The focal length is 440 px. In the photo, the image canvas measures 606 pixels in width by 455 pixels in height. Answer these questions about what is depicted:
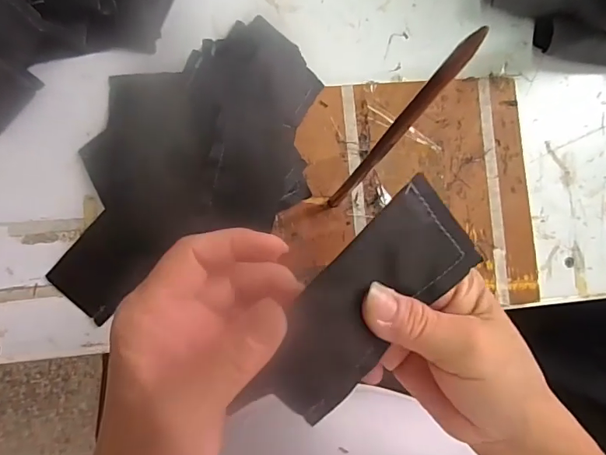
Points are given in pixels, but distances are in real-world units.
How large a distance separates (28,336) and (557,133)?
1.428ft

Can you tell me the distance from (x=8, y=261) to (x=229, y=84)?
205mm

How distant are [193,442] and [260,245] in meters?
0.080

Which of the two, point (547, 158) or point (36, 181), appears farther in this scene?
point (547, 158)

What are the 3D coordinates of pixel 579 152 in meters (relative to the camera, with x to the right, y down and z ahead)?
(0.227, -0.062, 0.369)

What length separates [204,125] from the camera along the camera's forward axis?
30.8 centimetres

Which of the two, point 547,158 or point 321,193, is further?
point 547,158

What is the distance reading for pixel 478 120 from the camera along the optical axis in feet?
1.146

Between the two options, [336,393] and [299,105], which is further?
[299,105]

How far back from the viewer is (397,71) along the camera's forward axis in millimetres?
358

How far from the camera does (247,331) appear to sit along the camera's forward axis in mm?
159

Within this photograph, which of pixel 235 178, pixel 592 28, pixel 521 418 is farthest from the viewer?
pixel 592 28

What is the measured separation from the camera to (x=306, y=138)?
0.333m

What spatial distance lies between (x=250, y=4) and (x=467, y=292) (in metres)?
0.274

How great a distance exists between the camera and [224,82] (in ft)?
1.025

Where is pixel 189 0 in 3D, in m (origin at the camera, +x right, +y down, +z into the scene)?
(-0.088, -0.177, 0.345)

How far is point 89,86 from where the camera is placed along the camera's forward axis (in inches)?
12.96

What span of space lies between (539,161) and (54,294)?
39.0 centimetres

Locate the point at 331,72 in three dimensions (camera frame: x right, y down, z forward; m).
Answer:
(0.023, -0.121, 0.350)

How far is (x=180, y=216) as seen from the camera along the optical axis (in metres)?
0.302

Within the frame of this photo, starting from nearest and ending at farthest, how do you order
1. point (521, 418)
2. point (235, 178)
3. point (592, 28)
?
point (521, 418) < point (235, 178) < point (592, 28)

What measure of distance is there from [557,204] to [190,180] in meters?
0.290

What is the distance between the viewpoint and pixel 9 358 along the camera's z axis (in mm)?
307
